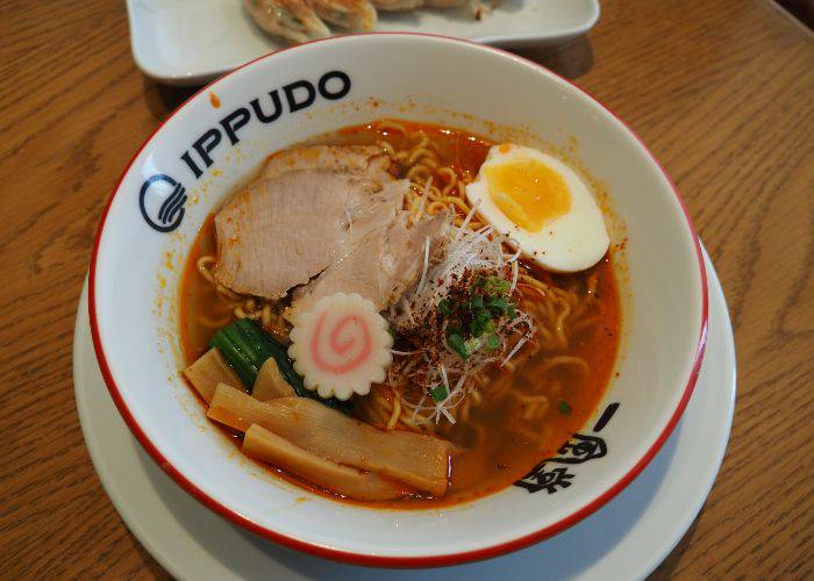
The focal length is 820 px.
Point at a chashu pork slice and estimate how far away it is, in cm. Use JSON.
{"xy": [304, 215], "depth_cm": 34.0}
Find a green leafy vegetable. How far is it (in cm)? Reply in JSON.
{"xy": [256, 353], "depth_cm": 30.6}
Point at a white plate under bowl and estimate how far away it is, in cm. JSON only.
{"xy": [562, 554], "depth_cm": 26.6}
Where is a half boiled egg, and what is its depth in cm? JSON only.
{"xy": [540, 208], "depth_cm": 34.4}
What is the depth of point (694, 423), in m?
0.292
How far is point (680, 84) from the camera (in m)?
0.418
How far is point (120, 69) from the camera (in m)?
0.395
